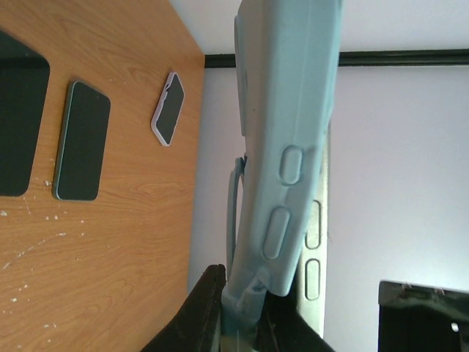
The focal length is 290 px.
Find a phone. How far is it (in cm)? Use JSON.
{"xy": [80, 154], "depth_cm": 36.2}
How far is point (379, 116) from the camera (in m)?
0.76
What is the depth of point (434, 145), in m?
0.73
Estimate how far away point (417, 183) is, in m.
0.73
